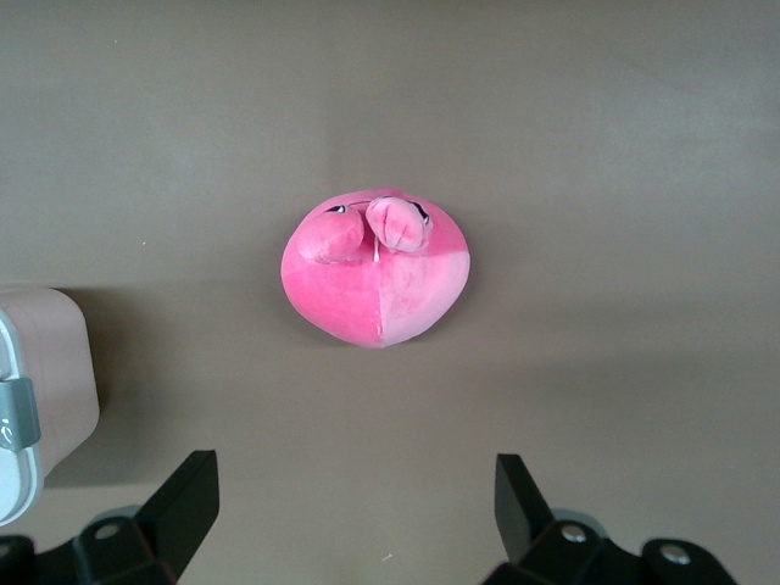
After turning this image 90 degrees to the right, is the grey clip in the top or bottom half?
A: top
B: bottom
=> A
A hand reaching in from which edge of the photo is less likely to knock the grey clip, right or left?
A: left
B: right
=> B
